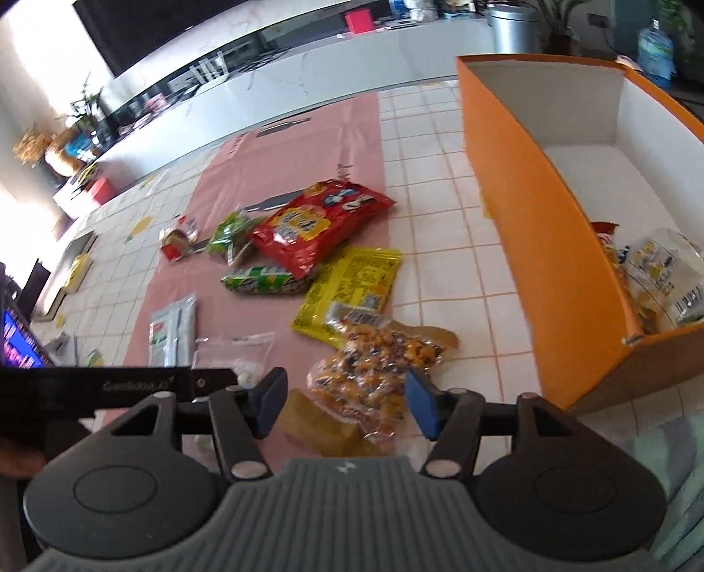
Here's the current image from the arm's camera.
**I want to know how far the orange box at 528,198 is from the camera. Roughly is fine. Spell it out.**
One hundred sixty-six millimetres.

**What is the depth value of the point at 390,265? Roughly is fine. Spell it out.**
Two hundred fifty-nine millimetres.

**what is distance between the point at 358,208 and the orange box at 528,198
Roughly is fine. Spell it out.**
One hundred fifty-four millimetres.

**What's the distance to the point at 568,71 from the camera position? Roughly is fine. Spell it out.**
Two hundred twenty-one millimetres.

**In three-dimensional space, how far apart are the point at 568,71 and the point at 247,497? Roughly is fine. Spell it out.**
Four hundred three millimetres.

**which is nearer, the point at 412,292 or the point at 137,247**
The point at 412,292.

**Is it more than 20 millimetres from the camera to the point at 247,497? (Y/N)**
Y.

